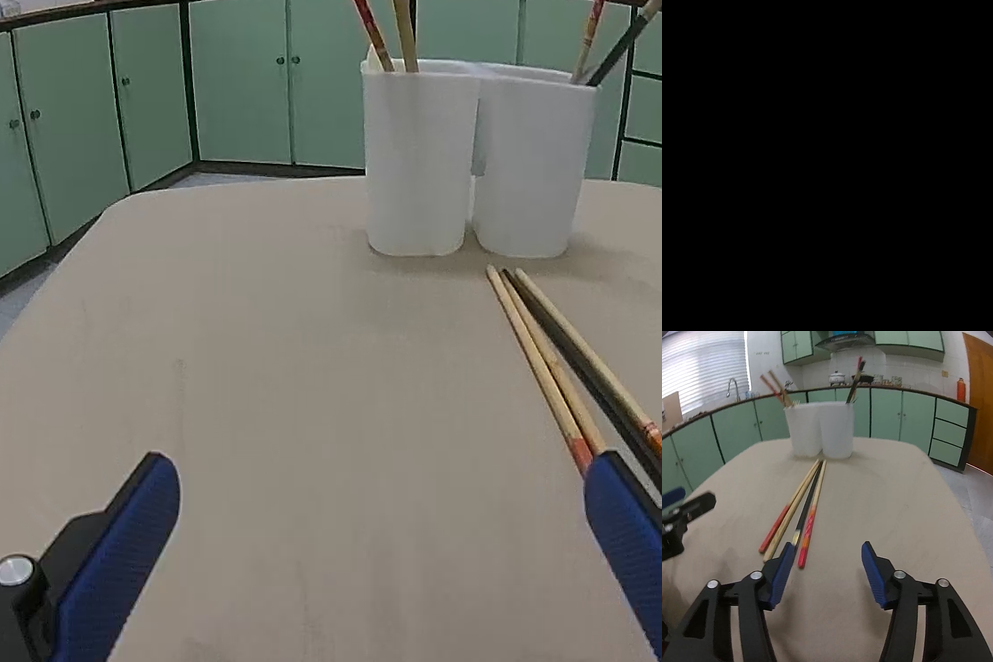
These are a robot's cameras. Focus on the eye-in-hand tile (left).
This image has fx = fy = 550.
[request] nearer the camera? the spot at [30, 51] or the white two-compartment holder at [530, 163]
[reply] white two-compartment holder at [530, 163]
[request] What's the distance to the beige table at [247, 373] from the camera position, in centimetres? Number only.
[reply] 26.0
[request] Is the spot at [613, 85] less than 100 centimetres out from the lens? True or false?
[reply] false
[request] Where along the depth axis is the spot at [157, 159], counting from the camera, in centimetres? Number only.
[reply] 198.1
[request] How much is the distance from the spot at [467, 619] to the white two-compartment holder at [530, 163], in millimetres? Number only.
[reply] 265
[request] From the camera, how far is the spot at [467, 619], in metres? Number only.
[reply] 0.149
